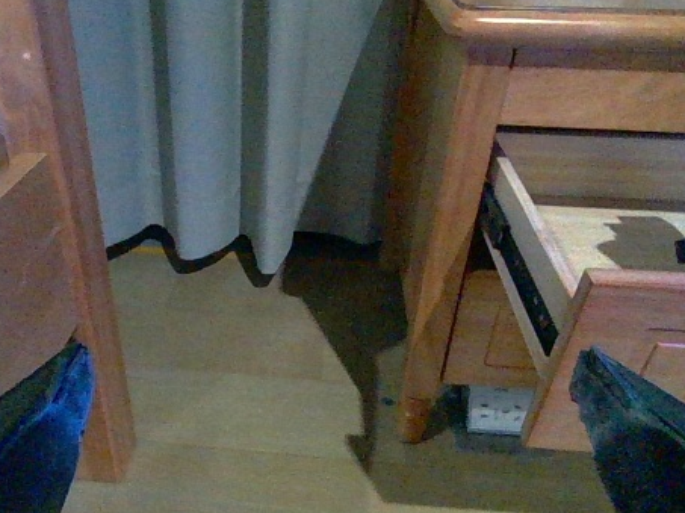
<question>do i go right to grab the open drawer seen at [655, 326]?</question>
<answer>yes</answer>
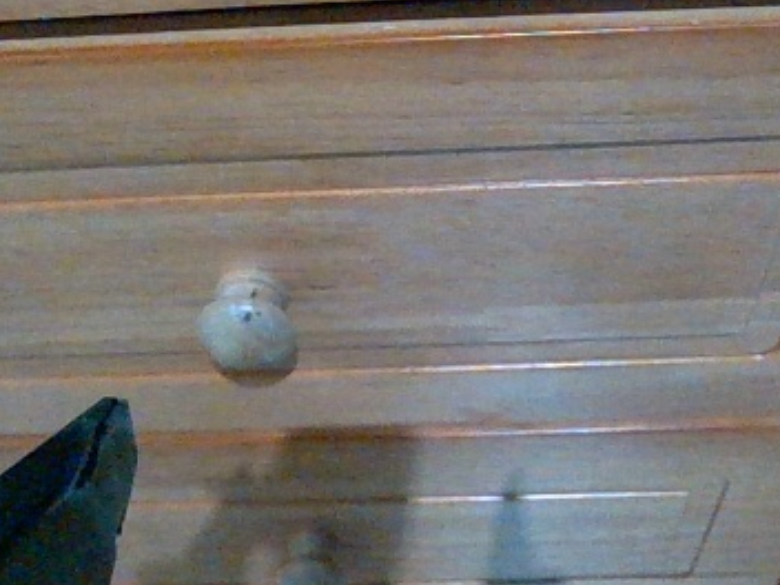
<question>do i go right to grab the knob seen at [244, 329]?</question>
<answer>no</answer>
